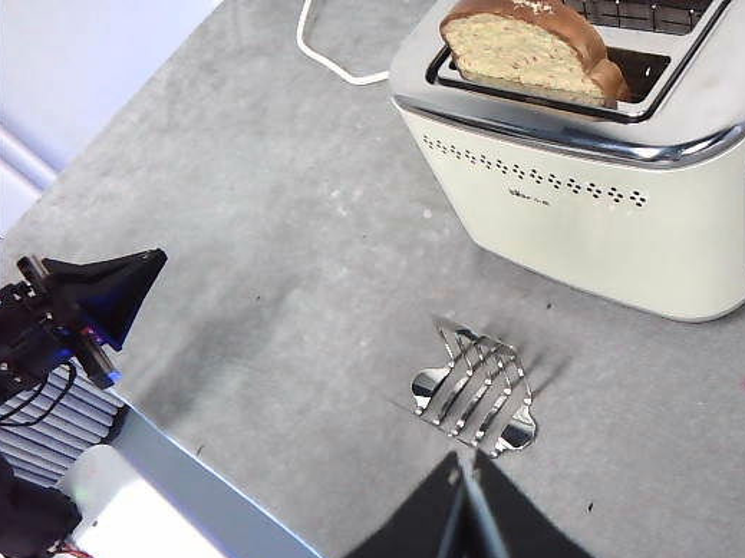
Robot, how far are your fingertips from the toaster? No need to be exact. 0.27 m
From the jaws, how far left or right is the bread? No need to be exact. right by 0.03 m
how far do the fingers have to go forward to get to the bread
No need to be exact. 0.28 m
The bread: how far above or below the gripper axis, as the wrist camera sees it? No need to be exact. up by 0.09 m
